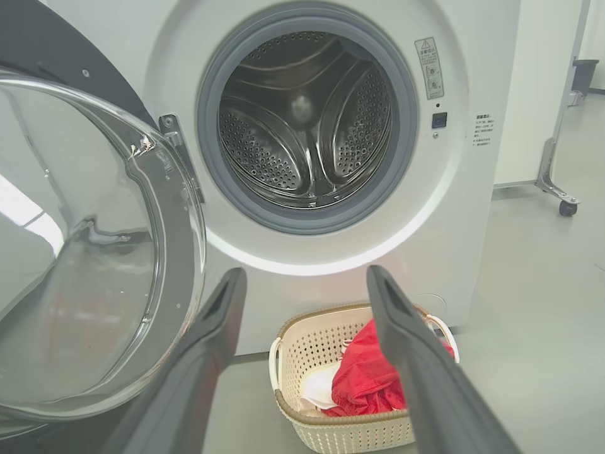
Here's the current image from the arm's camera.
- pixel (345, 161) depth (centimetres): 49.6
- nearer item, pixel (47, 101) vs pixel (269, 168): pixel (47, 101)
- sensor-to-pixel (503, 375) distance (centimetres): 53.8
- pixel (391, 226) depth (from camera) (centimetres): 52.0
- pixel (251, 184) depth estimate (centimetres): 49.9
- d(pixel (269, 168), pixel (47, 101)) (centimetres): 31.0
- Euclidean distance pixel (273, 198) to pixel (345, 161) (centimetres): 13.0
